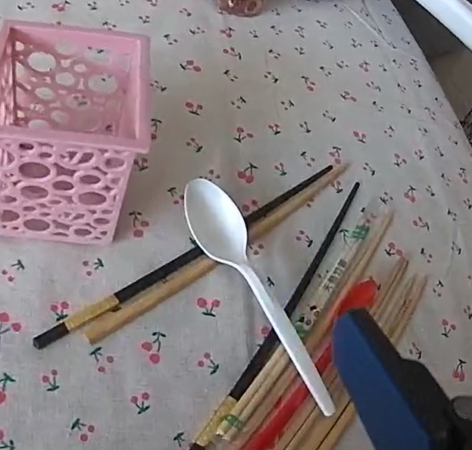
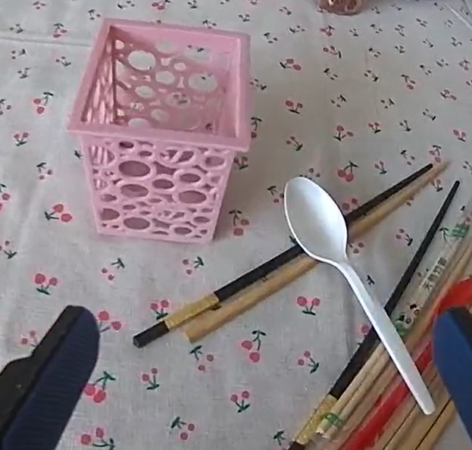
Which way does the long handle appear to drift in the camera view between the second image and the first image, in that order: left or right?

left

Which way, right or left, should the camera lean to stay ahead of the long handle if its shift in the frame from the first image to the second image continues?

right

